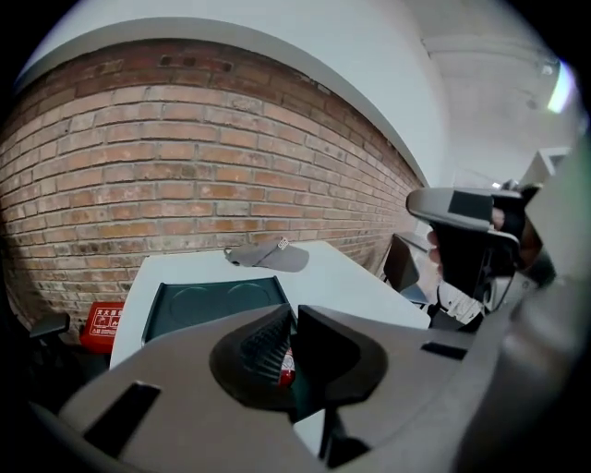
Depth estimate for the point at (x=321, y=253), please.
0.633 m
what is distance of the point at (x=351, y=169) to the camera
0.669 m
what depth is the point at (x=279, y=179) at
0.501 m
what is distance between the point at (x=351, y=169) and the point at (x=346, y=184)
0.083 m
